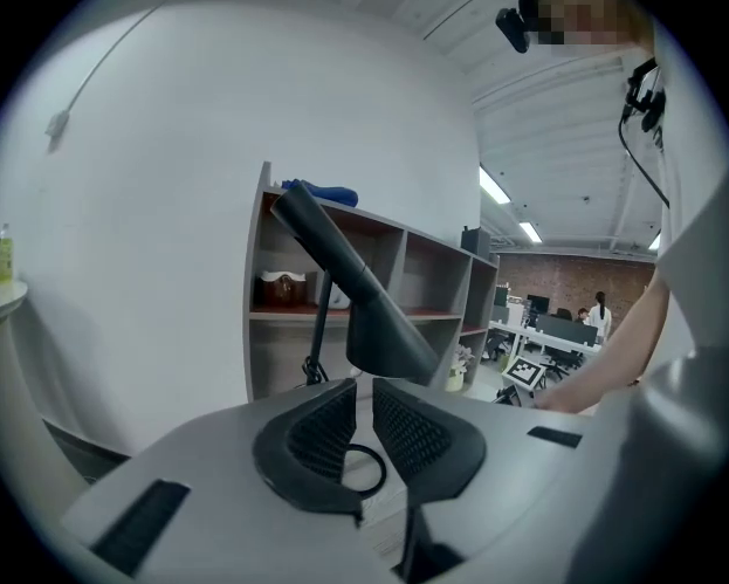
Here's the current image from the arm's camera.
Prompt: Work out how far the surface at column 387, row 270 is from the surface at column 377, row 356.
Response: Approximately 26.6 centimeters

Prompt: What is the depth value of the surface at column 276, row 266?
Response: Approximately 41.0 centimeters

Prompt: Give an estimate of the distance between the surface at column 351, row 144 and the surface at column 366, row 191.
Response: Approximately 16.8 centimeters

Prompt: How far from the camera would you say the surface at column 360, row 132 is?
Response: Approximately 47.3 centimeters

Prompt: Estimate the camera's range to the surface at column 366, row 191.
Response: Approximately 50.5 centimeters

Prompt: what's the real distance the surface at column 227, row 260 to the surface at column 360, row 132
Response: Approximately 56.9 centimeters

